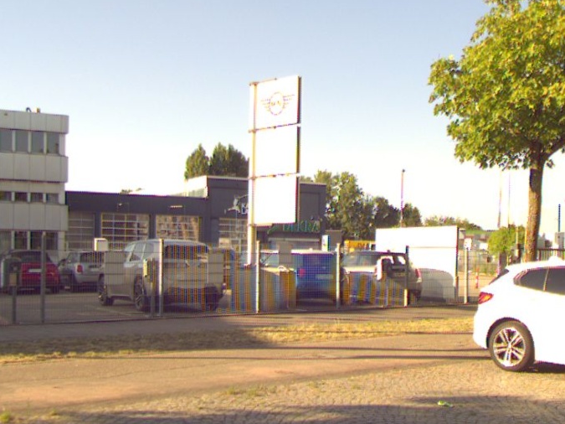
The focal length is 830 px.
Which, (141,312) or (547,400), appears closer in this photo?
(547,400)

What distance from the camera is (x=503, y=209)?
212 feet

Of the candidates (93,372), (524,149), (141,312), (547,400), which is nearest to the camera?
(547,400)

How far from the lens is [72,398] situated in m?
7.69

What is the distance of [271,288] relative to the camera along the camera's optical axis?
771 inches

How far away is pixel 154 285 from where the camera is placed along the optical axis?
54.6 feet

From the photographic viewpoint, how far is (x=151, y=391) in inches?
323

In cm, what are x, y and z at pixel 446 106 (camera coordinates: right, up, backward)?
(394, 244, -2040)

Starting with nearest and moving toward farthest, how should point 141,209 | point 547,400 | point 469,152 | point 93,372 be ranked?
point 547,400
point 93,372
point 469,152
point 141,209

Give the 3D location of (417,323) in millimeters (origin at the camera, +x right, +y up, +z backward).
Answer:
(2605, -2099, -16104)

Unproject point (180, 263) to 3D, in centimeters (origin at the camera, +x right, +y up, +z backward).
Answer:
(-225, -110, -1820)

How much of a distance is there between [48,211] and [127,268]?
162 ft

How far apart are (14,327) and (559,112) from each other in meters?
12.4

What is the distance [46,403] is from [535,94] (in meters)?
13.0

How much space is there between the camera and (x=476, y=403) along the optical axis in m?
8.08

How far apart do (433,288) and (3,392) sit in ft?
59.3

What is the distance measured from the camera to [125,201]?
72.6m

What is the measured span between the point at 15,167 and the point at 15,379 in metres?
55.9

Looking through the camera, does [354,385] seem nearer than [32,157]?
Yes

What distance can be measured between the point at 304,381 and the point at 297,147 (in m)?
10.9

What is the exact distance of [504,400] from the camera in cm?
826

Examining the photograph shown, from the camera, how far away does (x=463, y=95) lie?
19857 millimetres

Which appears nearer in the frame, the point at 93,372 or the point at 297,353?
the point at 93,372
